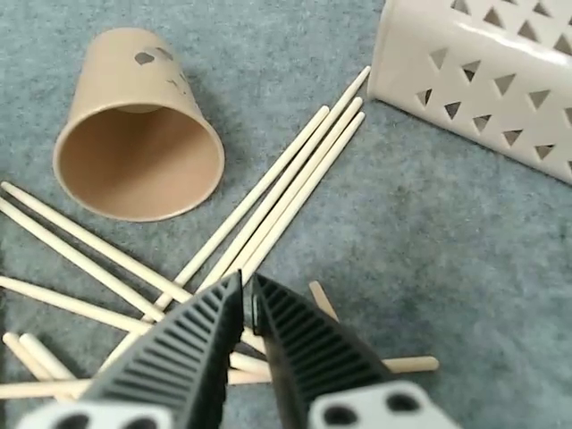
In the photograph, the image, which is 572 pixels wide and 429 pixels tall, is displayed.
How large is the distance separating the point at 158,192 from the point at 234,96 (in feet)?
0.226

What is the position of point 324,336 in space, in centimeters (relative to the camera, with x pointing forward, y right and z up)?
(9.8, 1.1, -3.0)

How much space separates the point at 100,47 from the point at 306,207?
4.54 inches

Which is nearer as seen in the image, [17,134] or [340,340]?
[340,340]

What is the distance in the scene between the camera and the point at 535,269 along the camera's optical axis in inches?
7.03

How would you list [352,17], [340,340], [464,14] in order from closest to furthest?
[340,340]
[464,14]
[352,17]

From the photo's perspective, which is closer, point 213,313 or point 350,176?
point 213,313

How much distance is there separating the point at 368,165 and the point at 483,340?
0.091 metres

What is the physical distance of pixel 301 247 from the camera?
183 millimetres

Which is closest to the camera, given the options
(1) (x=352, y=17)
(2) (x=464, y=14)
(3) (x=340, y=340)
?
(3) (x=340, y=340)

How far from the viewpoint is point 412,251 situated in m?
0.182

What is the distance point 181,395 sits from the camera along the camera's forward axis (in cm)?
7.8

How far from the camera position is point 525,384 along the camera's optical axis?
16.1cm

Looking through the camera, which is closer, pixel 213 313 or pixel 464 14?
pixel 213 313

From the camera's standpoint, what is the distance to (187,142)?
0.659 ft

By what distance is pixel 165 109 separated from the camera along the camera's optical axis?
0.703 feet

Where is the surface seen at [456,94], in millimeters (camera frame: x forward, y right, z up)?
(186, 82, 53)

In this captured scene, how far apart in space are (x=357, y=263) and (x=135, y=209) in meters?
0.104

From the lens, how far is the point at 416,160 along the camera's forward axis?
20.0 cm

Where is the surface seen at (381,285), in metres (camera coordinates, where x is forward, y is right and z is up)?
(0.176, 0.045, -0.033)

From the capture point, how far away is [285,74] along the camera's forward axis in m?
0.227

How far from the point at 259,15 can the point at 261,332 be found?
7.94 inches

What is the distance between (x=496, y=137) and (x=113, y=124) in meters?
0.186
